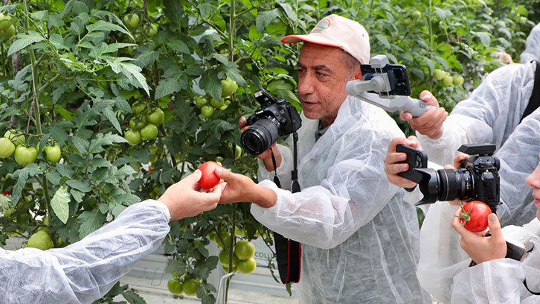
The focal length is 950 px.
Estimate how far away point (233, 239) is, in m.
2.74
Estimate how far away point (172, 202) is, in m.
2.03
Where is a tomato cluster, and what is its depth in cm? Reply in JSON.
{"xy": [24, 150], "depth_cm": 221.9}
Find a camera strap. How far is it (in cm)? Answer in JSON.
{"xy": [283, 243], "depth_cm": 256.0}
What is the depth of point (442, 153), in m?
2.50
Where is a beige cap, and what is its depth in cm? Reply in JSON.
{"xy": [338, 36], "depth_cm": 245.6}
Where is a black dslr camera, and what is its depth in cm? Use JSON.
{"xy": [463, 179], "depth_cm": 204.1}
